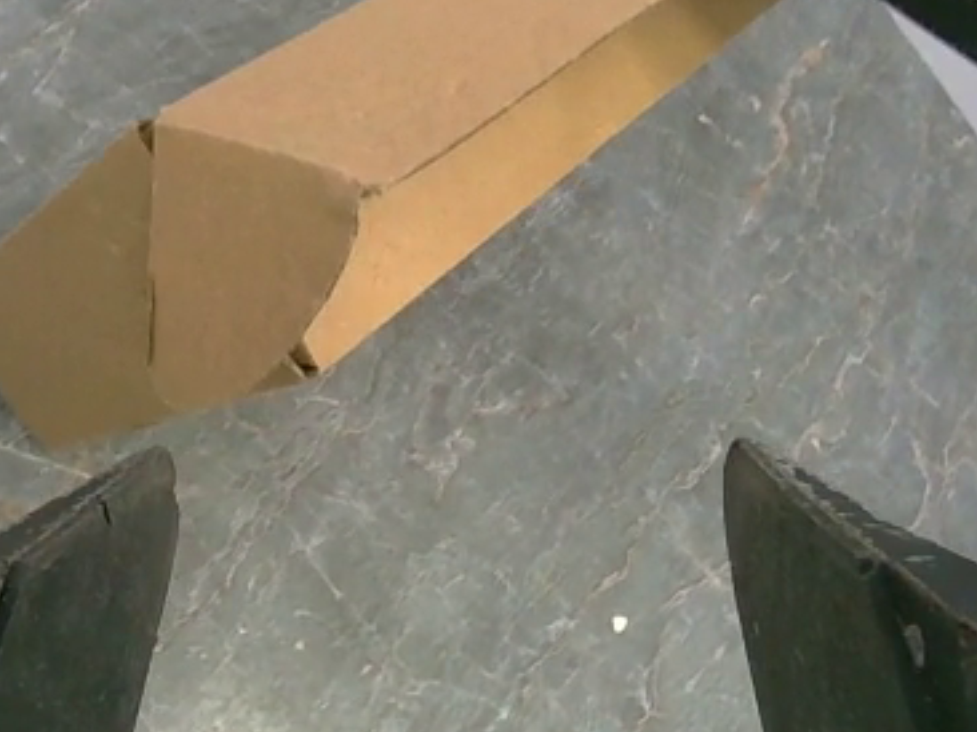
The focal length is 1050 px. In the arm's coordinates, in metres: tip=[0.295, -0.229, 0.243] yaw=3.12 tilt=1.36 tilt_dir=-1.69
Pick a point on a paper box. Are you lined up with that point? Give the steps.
Paper box: pixel (265, 225)
Where the gripper would land if it went straight down: (153, 695)
Gap right in the picture ~ -0.022 m, after correcting for the viewing angle (in raw pixels, the point is right of the landing spot)
Gap up in the picture ~ 0.056 m
Picture right, in the arm's axes = (cos(yaw), sin(yaw)) = (cos(3.12), sin(3.12)) = (-1.000, 0.022)
Picture up, in the arm's axes = (-sin(yaw), cos(yaw)) = (-0.022, -1.000)
Move = gap right * picture right + gap up * picture up = -0.022 * (-1.000, 0.022) + 0.056 * (-0.022, -1.000) = (0.021, -0.056) m
New position = tip + move = (0.295, -0.229) + (0.021, -0.056) = (0.316, -0.285) m
Length of the move = sqrt(0.021**2 + (-0.056)**2) = 0.060 m
Lined up (within 0.02 m)? 0.060 >= 0.02, so no
